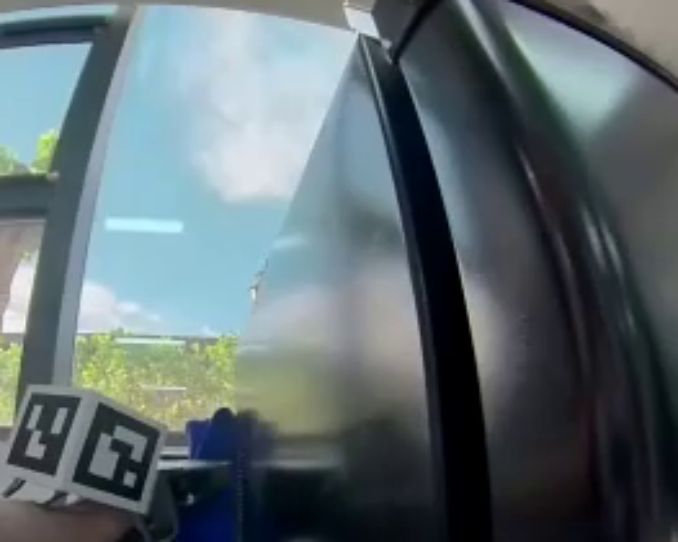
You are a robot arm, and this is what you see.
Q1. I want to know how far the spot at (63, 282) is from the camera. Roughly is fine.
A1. about 73 centimeters

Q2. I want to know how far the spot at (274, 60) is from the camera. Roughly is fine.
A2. about 142 centimeters

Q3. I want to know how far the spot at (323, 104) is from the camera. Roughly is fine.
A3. about 139 centimeters

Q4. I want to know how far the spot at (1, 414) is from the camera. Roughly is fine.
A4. about 61 centimeters

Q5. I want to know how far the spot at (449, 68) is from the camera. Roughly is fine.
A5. about 10 centimeters

